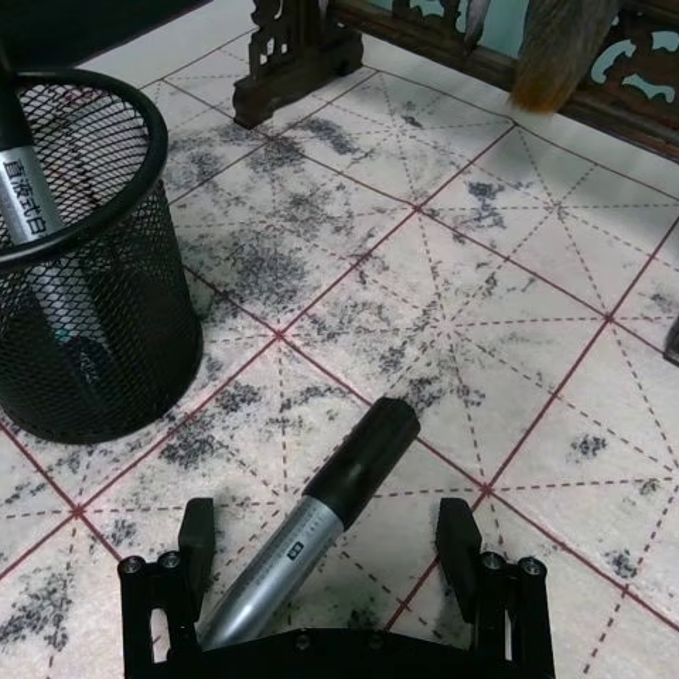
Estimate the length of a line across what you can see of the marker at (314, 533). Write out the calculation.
True size ≈ 1.6 cm
Edges: (290, 513), (331, 547)
Size in pixels = √((331 - 290)² + (547 - 513)²) = 53 px
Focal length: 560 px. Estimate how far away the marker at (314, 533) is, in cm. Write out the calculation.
Distance from the camera = focal length × true size / size in pixels = 560 × 1.6 / 53 = 16.9 cm
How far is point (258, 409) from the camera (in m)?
0.22
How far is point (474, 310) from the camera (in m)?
0.24
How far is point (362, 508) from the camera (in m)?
0.19
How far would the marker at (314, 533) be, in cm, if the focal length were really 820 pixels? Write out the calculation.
Distance from the camera = focal length × true size / size in pixels = 820 × 1.6 / 53 = 24.8 cm
